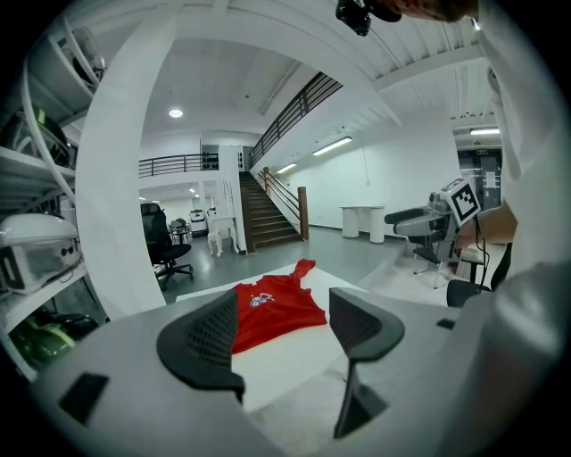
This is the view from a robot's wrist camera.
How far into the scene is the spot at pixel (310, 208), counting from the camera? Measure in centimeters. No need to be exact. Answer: 468
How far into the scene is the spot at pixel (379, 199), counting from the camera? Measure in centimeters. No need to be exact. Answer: 259
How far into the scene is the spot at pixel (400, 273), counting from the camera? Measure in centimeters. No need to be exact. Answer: 170
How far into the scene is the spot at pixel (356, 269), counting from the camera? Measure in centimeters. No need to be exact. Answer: 164
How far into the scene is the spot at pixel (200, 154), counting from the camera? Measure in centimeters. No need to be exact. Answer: 495
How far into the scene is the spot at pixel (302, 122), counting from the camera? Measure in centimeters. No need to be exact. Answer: 262
